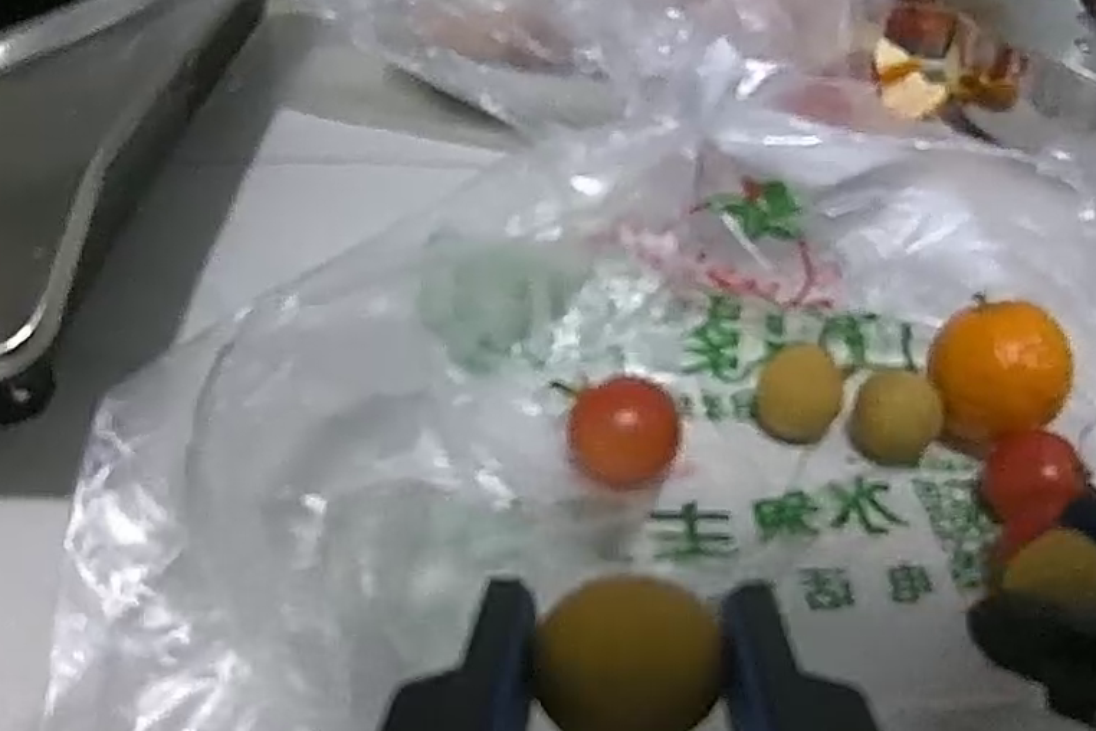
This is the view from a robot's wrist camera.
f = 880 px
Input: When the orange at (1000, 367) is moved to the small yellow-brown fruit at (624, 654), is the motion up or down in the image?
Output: down
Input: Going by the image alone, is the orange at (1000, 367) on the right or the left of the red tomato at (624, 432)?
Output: right
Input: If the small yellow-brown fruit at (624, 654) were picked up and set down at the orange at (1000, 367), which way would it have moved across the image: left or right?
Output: right
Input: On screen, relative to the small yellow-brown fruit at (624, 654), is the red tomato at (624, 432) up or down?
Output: up
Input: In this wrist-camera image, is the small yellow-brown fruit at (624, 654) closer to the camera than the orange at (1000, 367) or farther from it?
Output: closer
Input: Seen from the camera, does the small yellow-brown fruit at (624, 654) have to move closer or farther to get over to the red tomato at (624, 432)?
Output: farther
